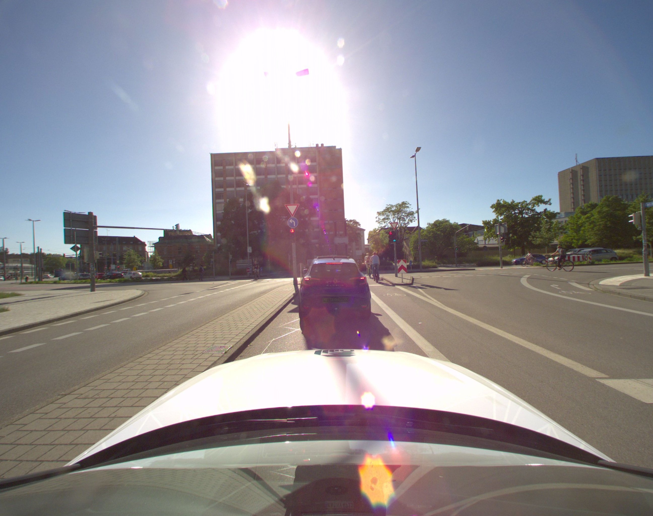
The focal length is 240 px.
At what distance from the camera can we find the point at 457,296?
9.24 metres

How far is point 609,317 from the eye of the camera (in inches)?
229

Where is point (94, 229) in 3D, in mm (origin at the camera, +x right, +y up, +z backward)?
(-19132, 2119, -19719)

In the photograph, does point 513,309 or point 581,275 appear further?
point 581,275

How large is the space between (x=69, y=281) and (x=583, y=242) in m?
103

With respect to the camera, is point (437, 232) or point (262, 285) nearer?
point (262, 285)

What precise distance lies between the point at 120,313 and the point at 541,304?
1359 centimetres

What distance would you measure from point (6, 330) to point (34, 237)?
80.4 m

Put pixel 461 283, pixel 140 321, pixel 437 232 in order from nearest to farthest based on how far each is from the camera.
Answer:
pixel 140 321, pixel 461 283, pixel 437 232

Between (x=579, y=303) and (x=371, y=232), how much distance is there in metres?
72.2

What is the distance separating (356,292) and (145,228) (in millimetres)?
25733

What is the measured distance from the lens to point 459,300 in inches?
329

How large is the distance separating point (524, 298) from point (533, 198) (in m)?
48.5

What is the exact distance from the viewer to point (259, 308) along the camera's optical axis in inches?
282

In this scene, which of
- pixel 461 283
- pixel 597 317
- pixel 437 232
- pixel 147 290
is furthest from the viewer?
pixel 437 232

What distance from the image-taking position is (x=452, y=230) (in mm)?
40928

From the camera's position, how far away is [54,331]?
248 inches

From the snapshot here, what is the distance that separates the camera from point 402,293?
407 inches

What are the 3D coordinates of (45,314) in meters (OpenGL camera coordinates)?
(-10.26, -2.04, -8.78)

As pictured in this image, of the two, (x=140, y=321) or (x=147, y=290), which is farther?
(x=147, y=290)

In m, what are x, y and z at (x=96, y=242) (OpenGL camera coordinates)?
(-19.07, 1.11, -19.90)

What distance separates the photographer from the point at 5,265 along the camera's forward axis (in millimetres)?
79039

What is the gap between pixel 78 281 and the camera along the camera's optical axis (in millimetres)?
40570
